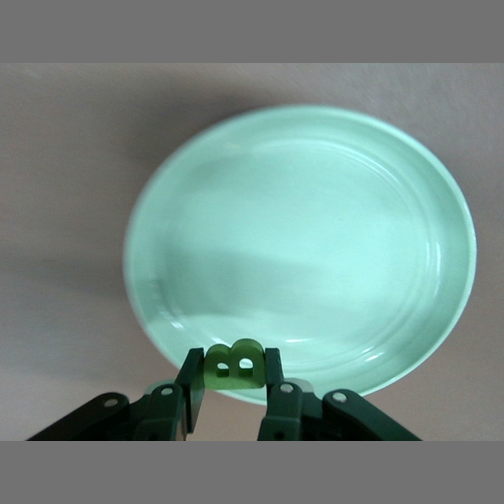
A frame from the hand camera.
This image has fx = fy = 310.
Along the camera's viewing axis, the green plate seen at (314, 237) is 7.3 inches out.
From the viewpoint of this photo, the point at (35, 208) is 7.7 inches away.
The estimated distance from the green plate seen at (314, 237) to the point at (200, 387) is 4.1 inches.
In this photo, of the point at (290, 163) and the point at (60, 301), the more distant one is the point at (60, 301).
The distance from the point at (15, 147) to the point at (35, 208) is 1.5 inches.
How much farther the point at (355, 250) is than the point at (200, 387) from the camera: 1.7 inches.
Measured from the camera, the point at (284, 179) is 6.8 inches away.
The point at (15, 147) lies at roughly 7.0 inches from the camera.
